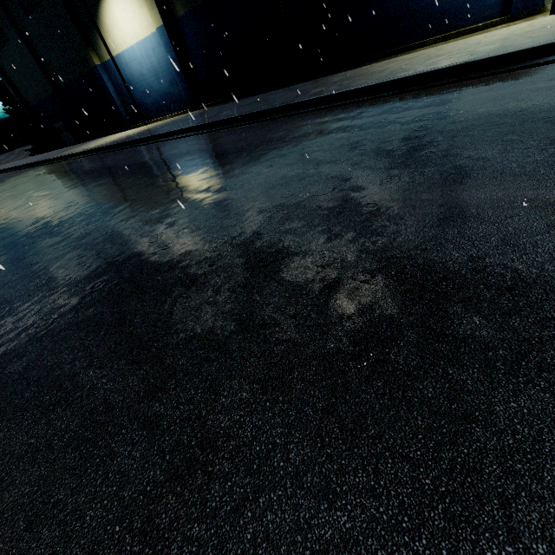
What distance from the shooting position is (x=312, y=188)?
3723 mm

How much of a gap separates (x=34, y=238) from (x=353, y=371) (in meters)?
6.81

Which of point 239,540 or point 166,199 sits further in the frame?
point 166,199

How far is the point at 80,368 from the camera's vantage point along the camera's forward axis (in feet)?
7.22

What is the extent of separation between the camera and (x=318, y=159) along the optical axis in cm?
458

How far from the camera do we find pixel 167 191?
564cm

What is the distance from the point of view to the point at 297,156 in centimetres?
507

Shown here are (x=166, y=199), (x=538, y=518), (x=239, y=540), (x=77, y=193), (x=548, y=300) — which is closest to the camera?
(x=538, y=518)

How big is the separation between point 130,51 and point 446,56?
24878 millimetres

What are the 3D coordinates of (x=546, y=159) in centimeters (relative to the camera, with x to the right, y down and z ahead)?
(262, -114, 270)

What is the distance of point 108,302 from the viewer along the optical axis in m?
2.87

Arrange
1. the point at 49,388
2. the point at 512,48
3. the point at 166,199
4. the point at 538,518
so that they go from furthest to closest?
the point at 512,48
the point at 166,199
the point at 49,388
the point at 538,518

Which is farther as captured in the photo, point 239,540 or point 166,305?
point 166,305

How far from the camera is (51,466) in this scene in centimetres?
160

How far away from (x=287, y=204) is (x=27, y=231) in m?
6.31

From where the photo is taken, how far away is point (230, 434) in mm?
1471

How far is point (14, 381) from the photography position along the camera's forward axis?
2.29m

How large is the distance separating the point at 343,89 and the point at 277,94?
5412 millimetres

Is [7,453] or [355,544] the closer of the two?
[355,544]

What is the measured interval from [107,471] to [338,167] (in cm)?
411

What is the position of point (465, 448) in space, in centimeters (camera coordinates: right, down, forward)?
(78, 71, 116)

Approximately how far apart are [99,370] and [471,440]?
7.79 feet

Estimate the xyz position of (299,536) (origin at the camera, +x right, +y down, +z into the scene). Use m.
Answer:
(0.09, 1.01, 1.09)
